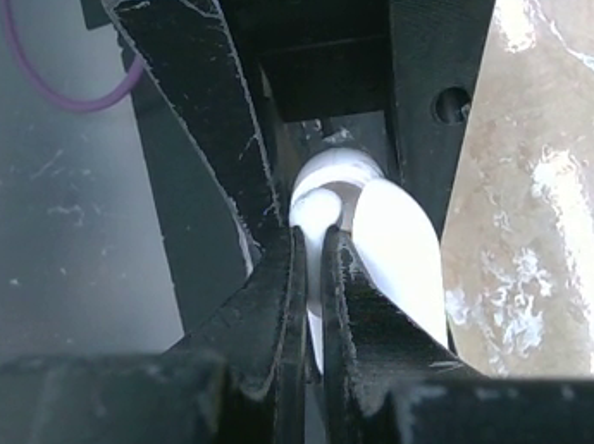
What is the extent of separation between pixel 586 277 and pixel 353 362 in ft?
1.094

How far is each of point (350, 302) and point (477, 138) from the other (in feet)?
1.003

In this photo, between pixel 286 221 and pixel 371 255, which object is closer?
pixel 371 255

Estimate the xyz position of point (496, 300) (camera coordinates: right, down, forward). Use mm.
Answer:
(112, 44, 382)

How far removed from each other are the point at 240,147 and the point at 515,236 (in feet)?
0.871

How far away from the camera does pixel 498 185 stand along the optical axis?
38.1 centimetres

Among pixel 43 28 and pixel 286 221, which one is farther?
pixel 43 28

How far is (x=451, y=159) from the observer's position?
155 millimetres

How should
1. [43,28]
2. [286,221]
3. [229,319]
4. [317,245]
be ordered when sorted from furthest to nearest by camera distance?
[43,28] > [286,221] > [317,245] > [229,319]

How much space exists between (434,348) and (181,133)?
342 millimetres

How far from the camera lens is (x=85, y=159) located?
0.424 meters

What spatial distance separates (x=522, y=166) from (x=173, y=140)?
0.206 metres

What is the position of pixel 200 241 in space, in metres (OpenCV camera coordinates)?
(-0.057, 0.011, 0.407)

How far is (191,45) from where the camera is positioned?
13.3 cm

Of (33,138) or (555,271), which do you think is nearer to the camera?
(555,271)

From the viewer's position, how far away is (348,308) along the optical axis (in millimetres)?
97

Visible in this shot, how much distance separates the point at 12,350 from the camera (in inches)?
17.05

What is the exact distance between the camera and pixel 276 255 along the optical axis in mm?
123

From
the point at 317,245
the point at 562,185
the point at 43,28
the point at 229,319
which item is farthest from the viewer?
the point at 43,28

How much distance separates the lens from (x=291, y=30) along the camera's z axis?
15.8 centimetres

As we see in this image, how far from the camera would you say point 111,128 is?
0.420m

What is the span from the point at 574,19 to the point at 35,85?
13.05 inches

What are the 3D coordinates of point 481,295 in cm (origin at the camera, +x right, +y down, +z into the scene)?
(10.4, 4.1, 38.4)
